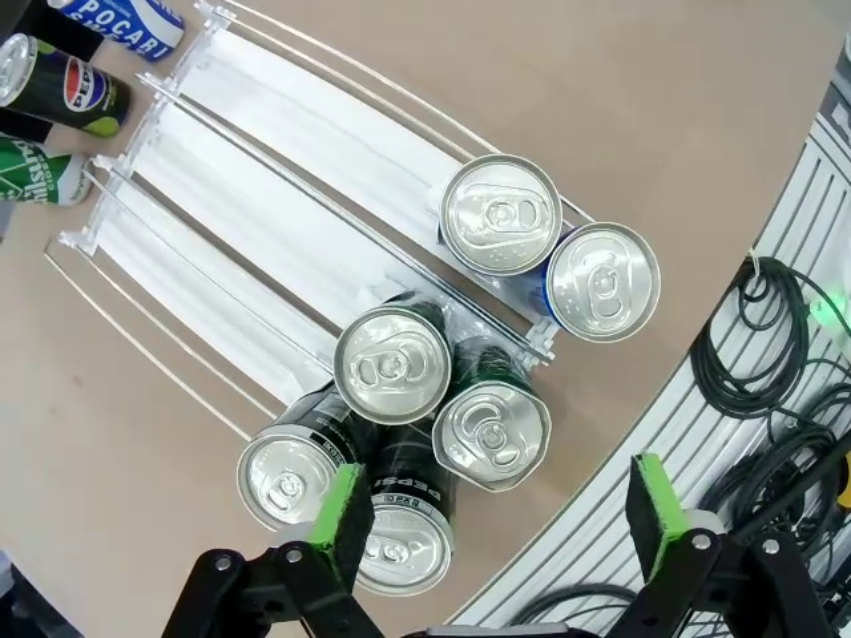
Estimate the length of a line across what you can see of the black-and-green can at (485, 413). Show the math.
Real size: about 4.7 cm
Edges: (446, 403), (549, 429)
Apparent size = sqrt((549 - 446)^2 + (429 - 403)^2) = 106 px
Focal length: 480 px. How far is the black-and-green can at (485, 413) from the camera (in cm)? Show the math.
Depth = focal length * real size / apparent size = 480 * 4.7 / 106 = 21.3 cm
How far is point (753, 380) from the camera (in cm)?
45.9
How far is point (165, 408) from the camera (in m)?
0.368
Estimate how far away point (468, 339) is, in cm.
33.2
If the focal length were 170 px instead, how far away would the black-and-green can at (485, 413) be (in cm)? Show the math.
Depth = focal length * real size / apparent size = 170 * 4.7 / 106 = 7.5 cm
